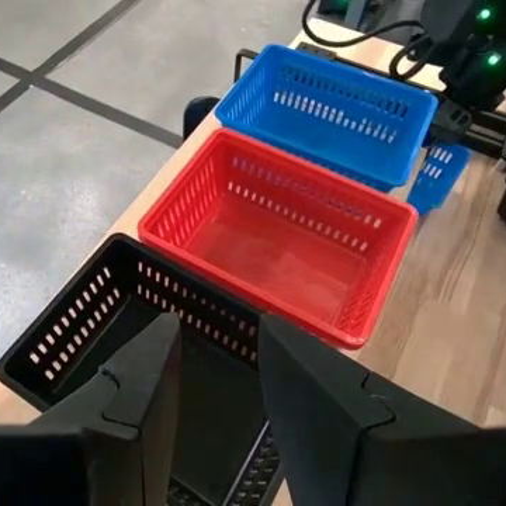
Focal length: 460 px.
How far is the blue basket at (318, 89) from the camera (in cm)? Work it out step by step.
Real span ≈ 18.5 cm
Edge pixels: (243, 77), (419, 147)
Apparent span = √((419 − 243)² + (147 − 77)²) = 189 px
Distance from the camera = focal length × real span ÷ apparent span = 460 × 18.5 ÷ 189 = 45.0 cm
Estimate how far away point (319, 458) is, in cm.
7.2
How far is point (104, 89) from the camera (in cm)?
205.5
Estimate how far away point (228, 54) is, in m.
2.200
